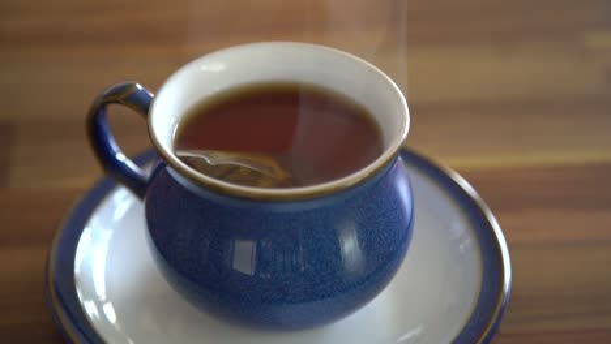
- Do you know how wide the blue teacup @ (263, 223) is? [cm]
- 9cm
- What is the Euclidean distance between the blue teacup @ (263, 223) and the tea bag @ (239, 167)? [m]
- 0.04m
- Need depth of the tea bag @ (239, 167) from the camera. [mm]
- 402mm
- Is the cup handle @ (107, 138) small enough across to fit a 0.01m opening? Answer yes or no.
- No
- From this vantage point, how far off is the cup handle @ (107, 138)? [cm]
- 41cm
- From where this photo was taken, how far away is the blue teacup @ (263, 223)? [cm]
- 36cm
